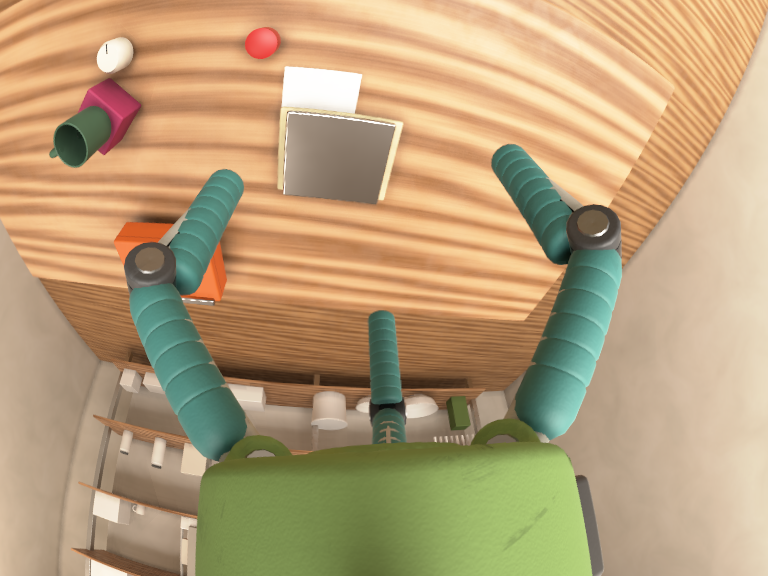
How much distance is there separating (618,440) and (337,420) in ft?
6.36

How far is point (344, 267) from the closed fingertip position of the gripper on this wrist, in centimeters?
43.9

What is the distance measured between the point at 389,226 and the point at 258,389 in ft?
6.79

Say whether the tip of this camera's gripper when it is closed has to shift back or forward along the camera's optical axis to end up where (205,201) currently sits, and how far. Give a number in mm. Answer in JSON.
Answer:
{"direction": "back", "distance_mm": 41}

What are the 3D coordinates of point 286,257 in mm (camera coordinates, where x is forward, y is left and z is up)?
(534, 163, 51)

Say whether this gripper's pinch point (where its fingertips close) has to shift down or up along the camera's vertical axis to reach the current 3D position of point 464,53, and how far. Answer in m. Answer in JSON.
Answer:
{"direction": "up", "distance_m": 0.249}

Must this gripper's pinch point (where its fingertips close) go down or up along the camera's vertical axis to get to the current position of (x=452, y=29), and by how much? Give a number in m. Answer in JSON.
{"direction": "up", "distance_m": 0.267}

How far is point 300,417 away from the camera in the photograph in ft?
8.04

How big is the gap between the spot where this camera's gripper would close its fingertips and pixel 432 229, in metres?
0.40

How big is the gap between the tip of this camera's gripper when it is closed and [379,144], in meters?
0.29

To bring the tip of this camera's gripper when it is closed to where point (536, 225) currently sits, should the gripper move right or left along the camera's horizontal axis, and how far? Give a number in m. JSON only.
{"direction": "right", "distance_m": 0.045}

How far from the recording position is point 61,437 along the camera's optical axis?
1.58m

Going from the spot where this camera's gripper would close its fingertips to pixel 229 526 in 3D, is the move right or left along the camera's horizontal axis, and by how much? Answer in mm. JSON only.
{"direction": "left", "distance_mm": 17}

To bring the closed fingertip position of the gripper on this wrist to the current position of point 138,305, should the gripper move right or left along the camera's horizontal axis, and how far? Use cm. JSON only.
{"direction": "left", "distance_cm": 5.1}

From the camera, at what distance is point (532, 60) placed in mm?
308

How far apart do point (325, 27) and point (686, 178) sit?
2.08 meters

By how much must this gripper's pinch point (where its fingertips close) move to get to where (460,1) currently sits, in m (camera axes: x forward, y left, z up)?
(0.130, -0.089, 0.291)

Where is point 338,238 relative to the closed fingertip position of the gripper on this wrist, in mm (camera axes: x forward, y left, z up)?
(385, 67, 55)

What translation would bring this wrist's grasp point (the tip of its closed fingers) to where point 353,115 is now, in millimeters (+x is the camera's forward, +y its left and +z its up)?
(226, 32, 182)

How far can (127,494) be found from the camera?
1.61 m
